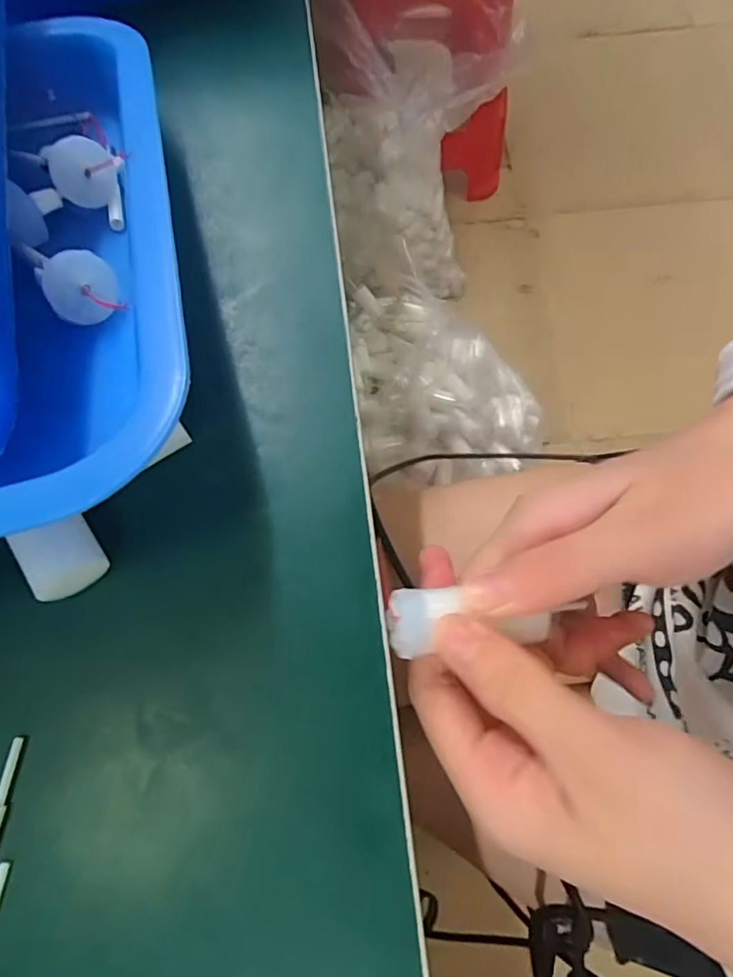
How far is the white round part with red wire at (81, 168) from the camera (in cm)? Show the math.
Opposite edges: (43, 160), (122, 161)
Physical span ≈ 2.7 cm
Apparent span = √((122 - 43)² + (161 - 160)²) = 79 px
Focal length ≈ 550 px
Distance = focal length · physical span / apparent span = 550 · 2.7 / 79 = 18.8 cm
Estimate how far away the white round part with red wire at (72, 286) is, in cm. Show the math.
Opposite edges: (21, 246), (124, 307)
Physical span ≈ 3.7 cm
Apparent span = √((124 - 21)² + (307 - 246)²) = 120 px
Distance = focal length · physical span / apparent span = 550 · 3.7 / 120 = 17.0 cm
